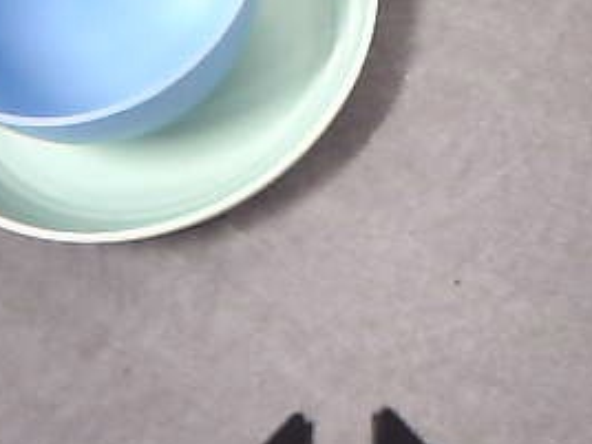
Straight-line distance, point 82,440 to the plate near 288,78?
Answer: Close to 15.6 centimeters.
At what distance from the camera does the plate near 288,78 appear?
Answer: Roughly 39.2 centimeters.
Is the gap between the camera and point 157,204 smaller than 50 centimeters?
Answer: Yes
